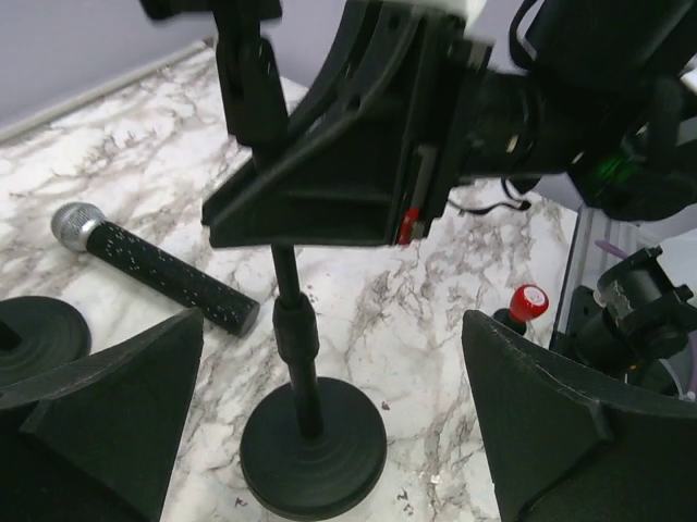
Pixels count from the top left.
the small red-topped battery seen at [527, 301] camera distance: 0.435 m.
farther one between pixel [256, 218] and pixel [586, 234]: Pixel [586, 234].
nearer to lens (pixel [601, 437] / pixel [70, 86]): Pixel [601, 437].
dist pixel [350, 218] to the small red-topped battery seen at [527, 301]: 0.303 m.
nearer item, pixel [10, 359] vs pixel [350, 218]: Pixel [350, 218].
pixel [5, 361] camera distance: 0.352 m.
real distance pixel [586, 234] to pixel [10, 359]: 0.714 m.
